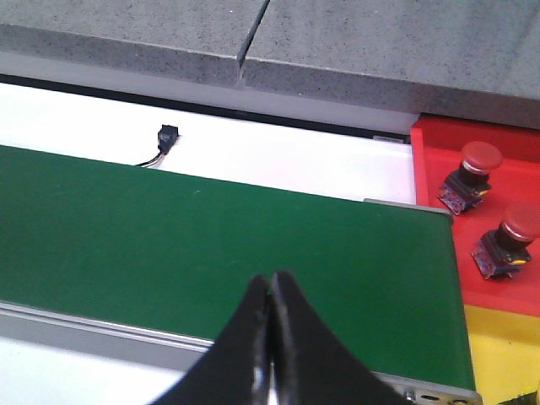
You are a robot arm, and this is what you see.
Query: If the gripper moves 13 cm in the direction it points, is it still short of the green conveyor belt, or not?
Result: yes
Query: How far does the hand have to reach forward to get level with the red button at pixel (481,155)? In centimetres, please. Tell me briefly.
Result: 29.6 cm ahead.
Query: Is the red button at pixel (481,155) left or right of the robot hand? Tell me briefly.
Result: Right.
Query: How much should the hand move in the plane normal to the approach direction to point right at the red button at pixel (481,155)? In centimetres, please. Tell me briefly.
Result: Shift 20.2 cm to the right and 3.8 cm down.
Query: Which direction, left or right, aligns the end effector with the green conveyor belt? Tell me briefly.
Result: From what I can see, left.
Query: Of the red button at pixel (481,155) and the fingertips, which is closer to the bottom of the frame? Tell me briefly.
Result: The fingertips are closer to the bottom edge than the red button at pixel (481,155).
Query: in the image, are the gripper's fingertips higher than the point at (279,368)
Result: Yes.
